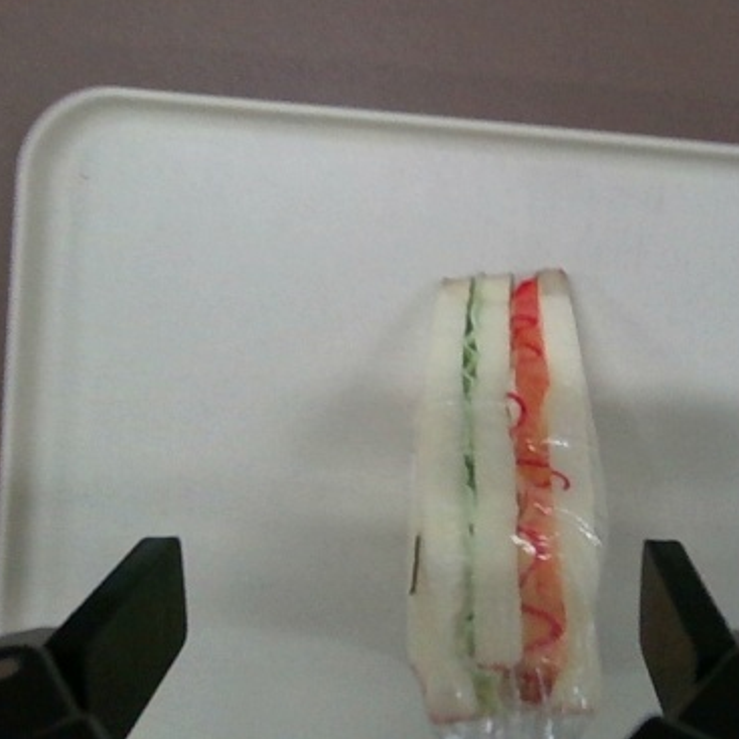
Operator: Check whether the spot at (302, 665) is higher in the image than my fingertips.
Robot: No
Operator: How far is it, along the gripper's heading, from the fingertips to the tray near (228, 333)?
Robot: 0.130m
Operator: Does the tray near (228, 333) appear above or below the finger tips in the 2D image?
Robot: Above
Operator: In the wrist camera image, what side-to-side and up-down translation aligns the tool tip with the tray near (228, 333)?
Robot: Left 0.079m, up 0.019m
